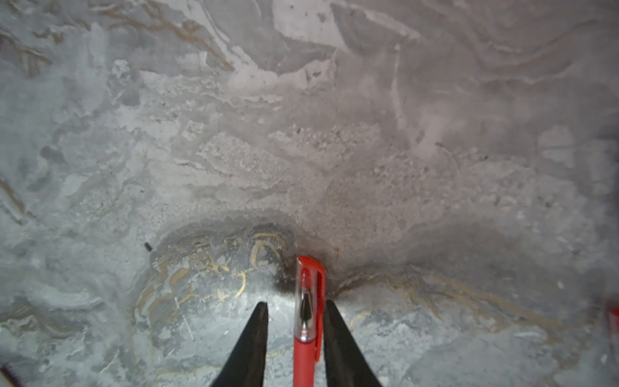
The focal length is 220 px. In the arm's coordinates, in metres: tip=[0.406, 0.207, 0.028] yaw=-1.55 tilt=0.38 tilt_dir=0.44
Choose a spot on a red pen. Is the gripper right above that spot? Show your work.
Red pen: pixel (310, 272)
Going straight down, the gripper lands at: (294, 301)
Gap right in the image ≈ 0.007 m
Gap up in the image ≈ 0.015 m
Image right, in the arm's axes = (cos(yaw), sin(yaw)) = (cos(-1.55), sin(-1.55)) = (0.021, -1.000)
Image up, in the arm's axes = (-sin(yaw), cos(yaw)) = (1.000, 0.021)
Move = gap right * image right + gap up * image up = 0.007 * (0.021, -1.000) + 0.015 * (1.000, 0.021) = (0.015, -0.007) m
Target = tip + move = (0.406, 0.207) + (0.015, -0.007) = (0.421, 0.200) m
Length of the move = sqrt(0.015^2 + (-0.007)^2) = 0.017 m
Lined up (within 0.02 m)? 0.017 < 0.02, so yes
